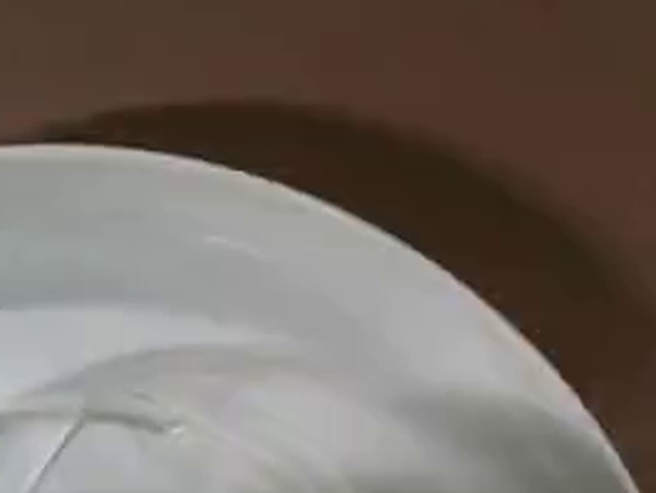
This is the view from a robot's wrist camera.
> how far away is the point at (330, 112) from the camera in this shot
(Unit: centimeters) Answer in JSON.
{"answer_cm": 15.3}
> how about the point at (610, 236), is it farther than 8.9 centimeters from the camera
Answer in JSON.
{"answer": true}
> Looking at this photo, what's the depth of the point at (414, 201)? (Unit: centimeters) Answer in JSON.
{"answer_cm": 15.2}
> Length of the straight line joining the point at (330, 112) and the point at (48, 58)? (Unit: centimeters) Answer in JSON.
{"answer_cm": 4.4}
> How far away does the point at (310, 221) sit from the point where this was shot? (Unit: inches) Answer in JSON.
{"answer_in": 5.2}
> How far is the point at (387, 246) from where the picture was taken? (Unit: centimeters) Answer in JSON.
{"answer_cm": 13.1}
